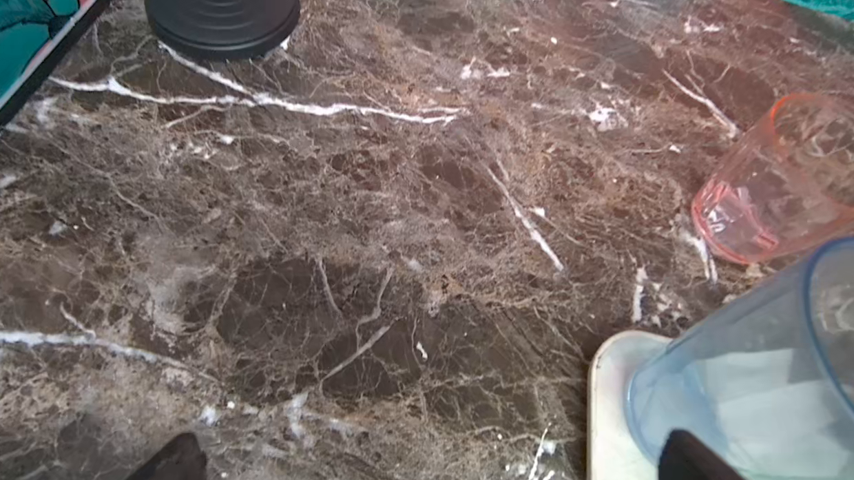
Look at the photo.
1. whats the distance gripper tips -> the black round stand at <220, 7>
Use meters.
Around 0.346 m to the black round stand at <220, 7>.
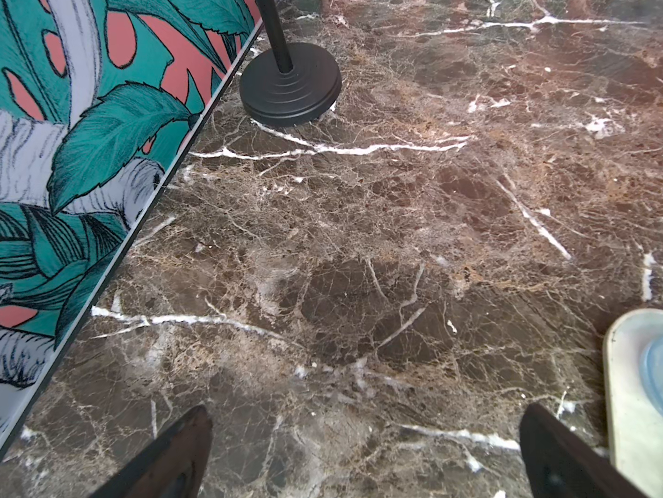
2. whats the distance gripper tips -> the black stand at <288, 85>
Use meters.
Around 0.324 m to the black stand at <288, 85>.
